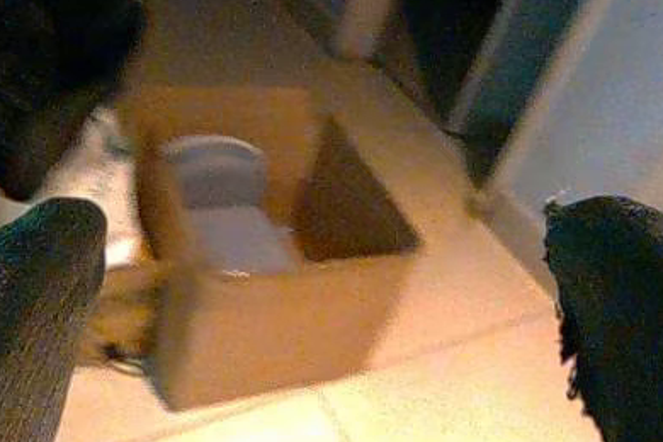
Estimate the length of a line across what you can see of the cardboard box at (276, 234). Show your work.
Real size ≈ 33.2 cm
Opposite edges: (155, 249), (405, 219)
Size in the image = sqrt((405 - 155)^2 + (249 - 219)^2) = 252 px
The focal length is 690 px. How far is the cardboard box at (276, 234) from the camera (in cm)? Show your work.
Distance from the camera = focal length * real size / size in the image = 690 * 33.2 / 252 = 90.9 cm
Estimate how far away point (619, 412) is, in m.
0.09
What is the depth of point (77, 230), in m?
0.09
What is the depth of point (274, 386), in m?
0.95
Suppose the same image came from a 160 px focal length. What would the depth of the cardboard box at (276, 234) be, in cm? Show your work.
Distance from the camera = focal length * real size / size in the image = 160 * 33.2 / 252 = 21.1 cm
